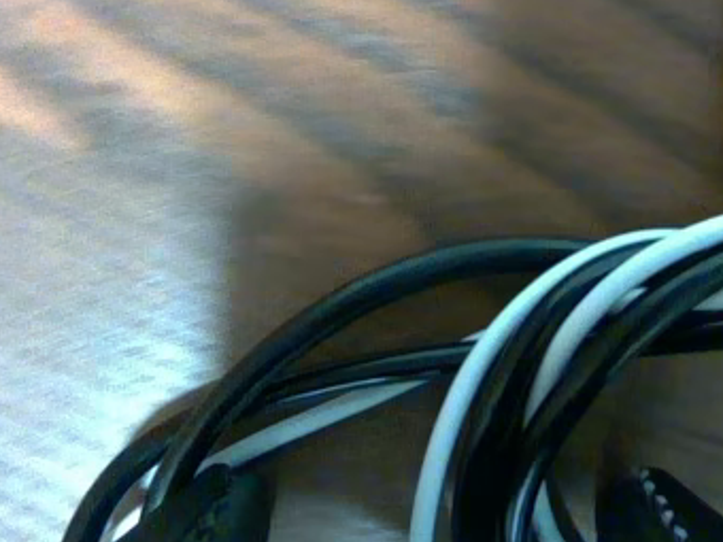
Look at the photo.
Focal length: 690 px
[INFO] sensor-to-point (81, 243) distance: 98 millimeters
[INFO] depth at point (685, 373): 92 millimeters
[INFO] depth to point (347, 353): 95 millimeters
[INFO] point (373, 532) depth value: 99 millimeters
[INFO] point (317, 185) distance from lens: 94 millimeters
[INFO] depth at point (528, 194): 91 millimeters
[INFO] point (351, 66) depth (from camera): 92 millimeters
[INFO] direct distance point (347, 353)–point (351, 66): 38 millimeters
